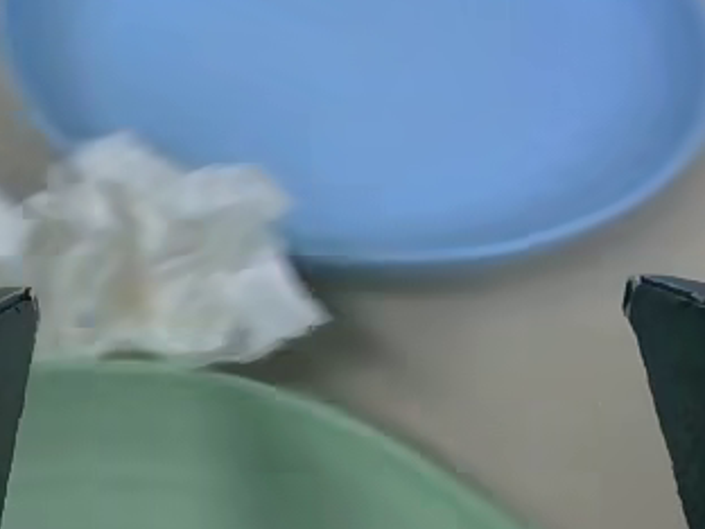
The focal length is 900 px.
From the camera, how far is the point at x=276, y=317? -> 14.9 centimeters
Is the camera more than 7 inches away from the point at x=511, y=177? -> yes
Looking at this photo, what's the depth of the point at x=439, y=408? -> 18.3 centimeters
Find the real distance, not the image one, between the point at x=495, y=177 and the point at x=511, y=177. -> 0.4 centimeters
